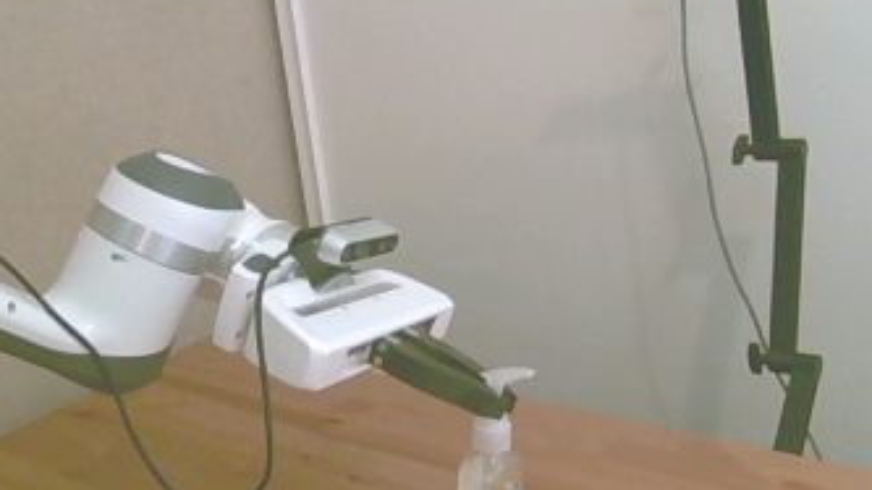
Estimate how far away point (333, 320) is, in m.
0.738
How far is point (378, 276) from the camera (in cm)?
85.0
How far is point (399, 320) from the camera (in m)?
0.778
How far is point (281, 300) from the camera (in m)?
0.739
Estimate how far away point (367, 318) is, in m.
0.761
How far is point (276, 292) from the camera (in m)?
0.737
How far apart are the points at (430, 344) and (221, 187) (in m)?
0.193
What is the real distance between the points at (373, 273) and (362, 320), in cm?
10.2
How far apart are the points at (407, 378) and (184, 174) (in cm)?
21.6
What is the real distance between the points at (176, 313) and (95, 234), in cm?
8.1
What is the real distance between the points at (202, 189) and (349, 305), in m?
0.137
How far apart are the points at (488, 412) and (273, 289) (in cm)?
17.3
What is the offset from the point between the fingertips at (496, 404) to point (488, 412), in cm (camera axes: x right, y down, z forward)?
-0.6, 0.5, -0.5
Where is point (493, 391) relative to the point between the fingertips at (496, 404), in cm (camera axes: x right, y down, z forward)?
-0.3, -1.0, -0.7
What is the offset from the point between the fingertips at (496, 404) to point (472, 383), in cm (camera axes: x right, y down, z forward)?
-1.7, -1.5, -0.4
